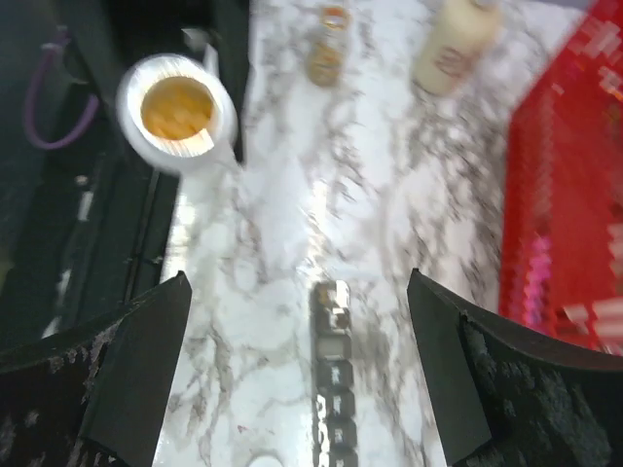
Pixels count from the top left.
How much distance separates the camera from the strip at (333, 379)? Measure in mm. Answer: about 397 mm
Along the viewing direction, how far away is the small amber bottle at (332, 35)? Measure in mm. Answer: about 463 mm
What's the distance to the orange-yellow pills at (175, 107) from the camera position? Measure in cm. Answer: about 16.0 cm
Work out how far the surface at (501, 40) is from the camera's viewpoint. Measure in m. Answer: about 0.614 m
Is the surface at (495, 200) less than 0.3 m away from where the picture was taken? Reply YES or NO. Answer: NO
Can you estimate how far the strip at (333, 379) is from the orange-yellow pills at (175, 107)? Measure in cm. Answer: about 32.2 cm
